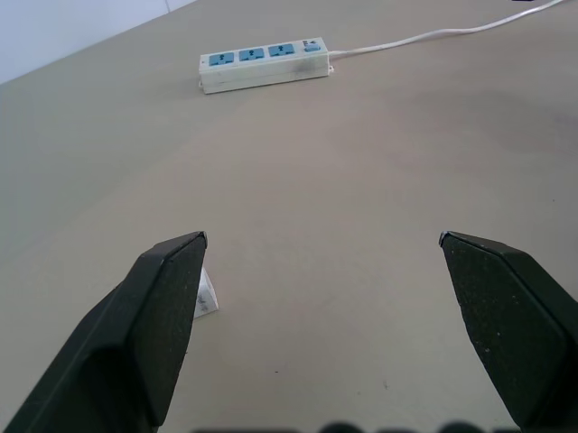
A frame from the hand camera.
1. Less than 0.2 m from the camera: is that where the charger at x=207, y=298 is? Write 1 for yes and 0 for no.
0
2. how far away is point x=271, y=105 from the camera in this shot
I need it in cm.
44.9 cm
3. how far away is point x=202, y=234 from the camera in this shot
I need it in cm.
10.2 cm
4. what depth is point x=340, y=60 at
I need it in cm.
50.9 cm
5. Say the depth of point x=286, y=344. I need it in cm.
23.8 cm
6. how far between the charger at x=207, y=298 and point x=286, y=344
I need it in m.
0.064 m
